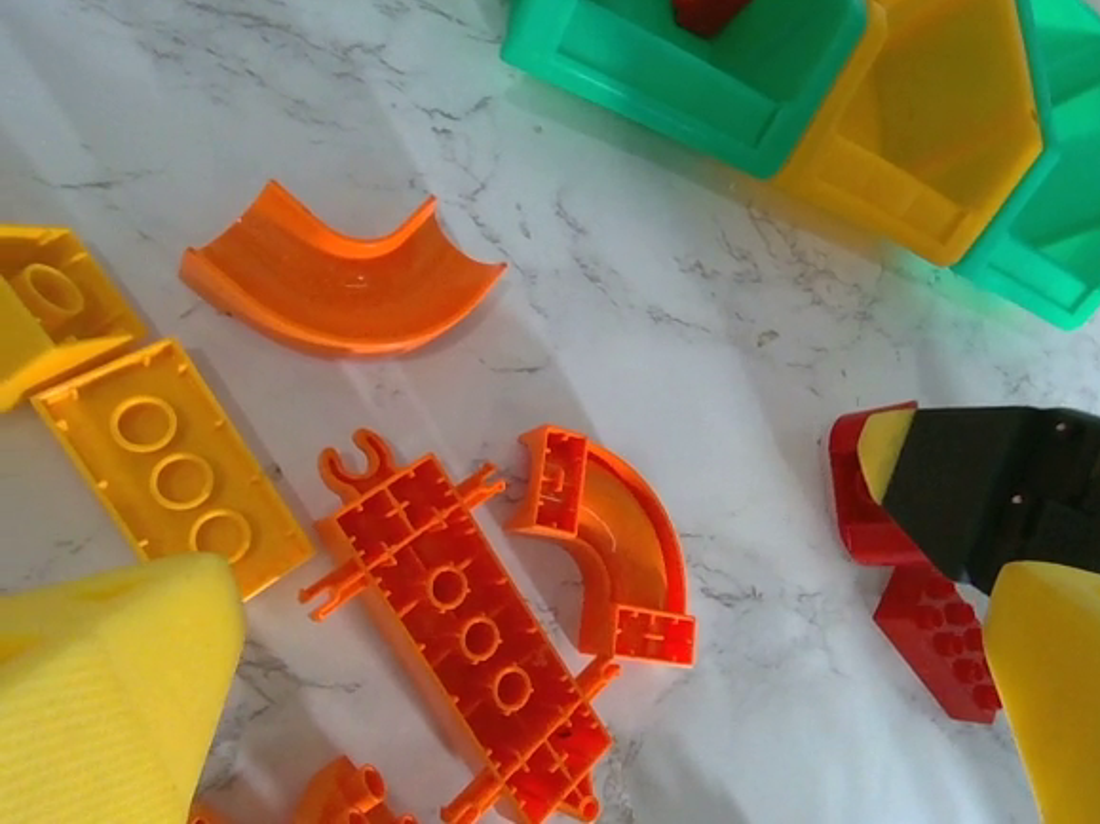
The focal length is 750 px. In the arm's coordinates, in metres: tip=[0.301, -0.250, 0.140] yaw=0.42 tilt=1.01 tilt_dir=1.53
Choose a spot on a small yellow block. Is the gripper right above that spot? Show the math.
Small yellow block: pixel (145, 430)
Spot straight below the gripper: (335, 609)
Gap right in the image ≈ -0.052 m
Gap up in the image ≈ 0.038 m
Image right, in the arm's axes = (cos(yaw), sin(yaw)) = (cos(0.42), sin(0.42)) = (0.913, 0.408)
Image up, in the arm's axes = (-sin(yaw), cos(yaw)) = (-0.408, 0.913)
Move = gap right × image right + gap up × image up = -0.052 × (0.913, 0.408) + 0.038 × (-0.408, 0.913) = (-0.063, 0.013) m
Goal = tip + move = (0.301, -0.250) + (-0.063, 0.013) = (0.238, -0.237) m
Length of the move = √((-0.063)² + 0.013²) = 0.064 m
Lined up (within 0.02 m)? 0.064 ≥ 0.02, so no
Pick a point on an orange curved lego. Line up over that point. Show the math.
Orange curved lego: pixel (331, 293)
Spot straight below the gripper: (335, 609)
Gap right in the image ≈ -0.016 m
Gap up in the image ≈ 0.082 m
Image right, in the arm's axes = (cos(yaw), sin(yaw)) = (cos(0.42), sin(0.42)) = (0.913, 0.408)
Image up, in the arm's axes = (-sin(yaw), cos(yaw)) = (-0.408, 0.913)
Move = gap right × image right + gap up × image up = -0.016 × (0.913, 0.408) + 0.082 × (-0.408, 0.913) = (-0.048, 0.068) m
Goal = tip + move = (0.301, -0.250) + (-0.048, 0.068) = (0.253, -0.182) m
Length of the move = √((-0.048)² + 0.068²) = 0.083 m
Lined up before moving (within 0.02 m)? 0.083 ≥ 0.02, so no
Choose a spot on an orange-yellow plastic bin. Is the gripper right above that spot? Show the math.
Orange-yellow plastic bin: pixel (922, 139)
Spot straight below the gripper: (335, 609)
Gap right in the image ≈ 0.257 m
Gap up in the image ≈ 0.238 m
Image right, in the arm's axes = (cos(yaw), sin(yaw)) = (cos(0.42), sin(0.42)) = (0.913, 0.408)
Image up, in the arm's axes = (-sin(yaw), cos(yaw)) = (-0.408, 0.913)
Move = gap right × image right + gap up × image up = 0.257 × (0.913, 0.408) + 0.238 × (-0.408, 0.913) = (0.138, 0.322) m
Goal = tip + move = (0.301, -0.250) + (0.138, 0.322) = (0.439, 0.072) m
Length of the move = √(0.138² + 0.322²) = 0.350 m
Lined up (within 0.02 m)? 0.350 ≥ 0.02, so no
